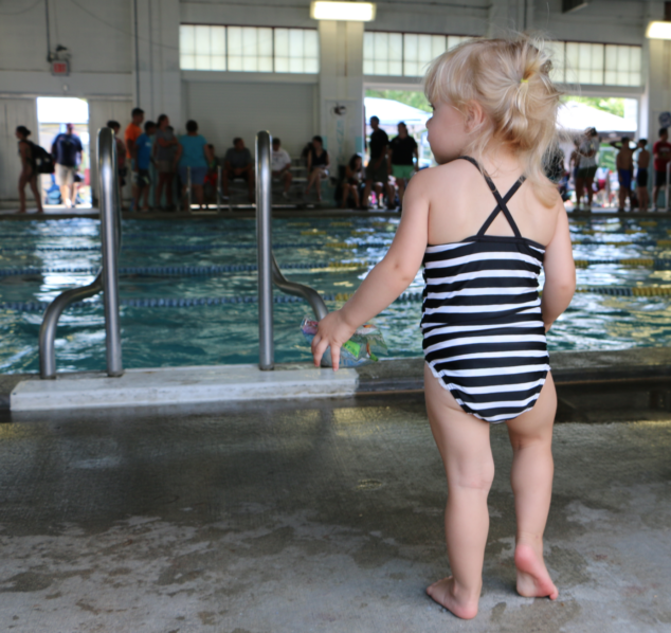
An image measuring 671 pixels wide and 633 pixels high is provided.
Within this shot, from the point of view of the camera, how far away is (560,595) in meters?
1.43

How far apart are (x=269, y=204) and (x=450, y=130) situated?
4.80ft

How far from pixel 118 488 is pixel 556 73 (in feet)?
4.73

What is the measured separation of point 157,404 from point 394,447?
91 cm

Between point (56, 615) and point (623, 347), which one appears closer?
point (56, 615)

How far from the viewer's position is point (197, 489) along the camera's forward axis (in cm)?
193

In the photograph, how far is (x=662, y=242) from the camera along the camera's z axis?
9.24 meters

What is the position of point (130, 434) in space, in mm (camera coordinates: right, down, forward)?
(-648, 373, 2354)

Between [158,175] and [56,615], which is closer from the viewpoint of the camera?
[56,615]

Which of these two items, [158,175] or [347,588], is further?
[158,175]

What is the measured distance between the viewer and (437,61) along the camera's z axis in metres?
1.38

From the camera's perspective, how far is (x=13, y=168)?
16.8m

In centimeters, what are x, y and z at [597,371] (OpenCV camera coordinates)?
(104, 22, 296)

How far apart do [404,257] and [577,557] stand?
2.48 feet

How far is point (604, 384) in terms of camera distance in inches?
115

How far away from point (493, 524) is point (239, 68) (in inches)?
654

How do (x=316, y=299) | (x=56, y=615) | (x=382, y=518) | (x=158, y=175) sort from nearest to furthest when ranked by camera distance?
(x=56, y=615) < (x=382, y=518) < (x=316, y=299) < (x=158, y=175)

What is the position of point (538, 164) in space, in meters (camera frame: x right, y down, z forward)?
(0.38, -0.28, 1.38)

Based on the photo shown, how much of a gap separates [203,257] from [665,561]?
276 inches

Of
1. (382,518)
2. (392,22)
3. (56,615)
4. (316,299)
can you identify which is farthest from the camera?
(392,22)

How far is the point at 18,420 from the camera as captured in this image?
8.13 ft

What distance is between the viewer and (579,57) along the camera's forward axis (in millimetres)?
18672

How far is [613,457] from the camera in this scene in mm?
2154
